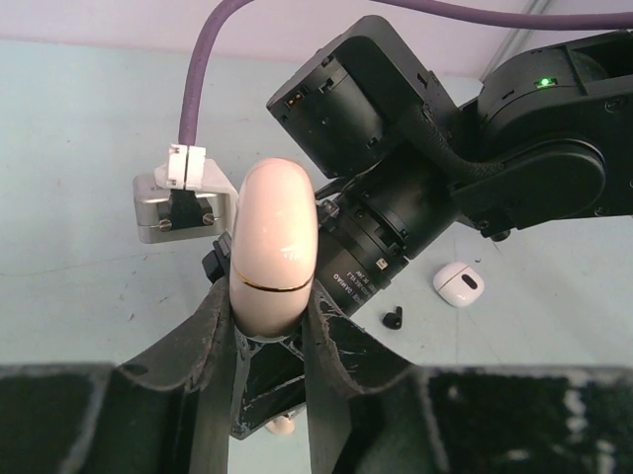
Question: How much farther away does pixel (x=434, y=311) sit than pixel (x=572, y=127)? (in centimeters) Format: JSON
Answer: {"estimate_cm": 26.7}

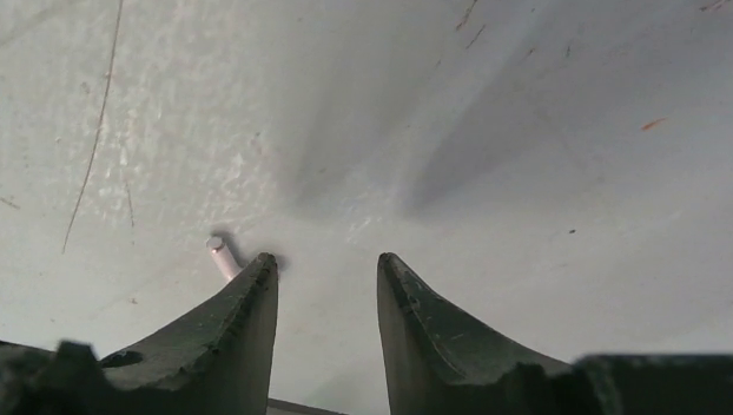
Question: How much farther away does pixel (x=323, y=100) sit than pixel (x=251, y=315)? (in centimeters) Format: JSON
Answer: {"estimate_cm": 2.2}

